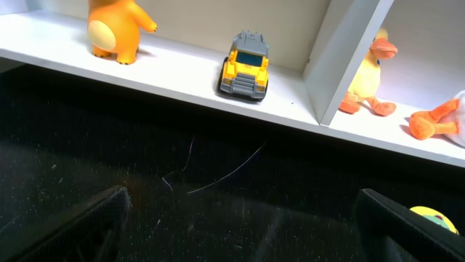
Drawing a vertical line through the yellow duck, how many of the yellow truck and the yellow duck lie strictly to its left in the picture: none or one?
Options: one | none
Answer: one
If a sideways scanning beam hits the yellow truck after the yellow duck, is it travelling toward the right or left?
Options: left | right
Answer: left
